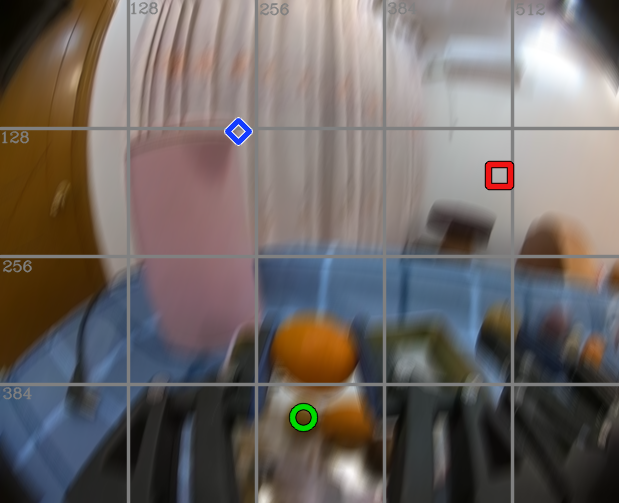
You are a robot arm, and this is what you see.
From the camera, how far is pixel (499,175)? approx. 166.6 cm
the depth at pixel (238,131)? approx. 76.9 cm
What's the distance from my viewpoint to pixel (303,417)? approx. 14.7 cm
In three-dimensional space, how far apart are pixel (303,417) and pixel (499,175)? approx. 259.0 cm
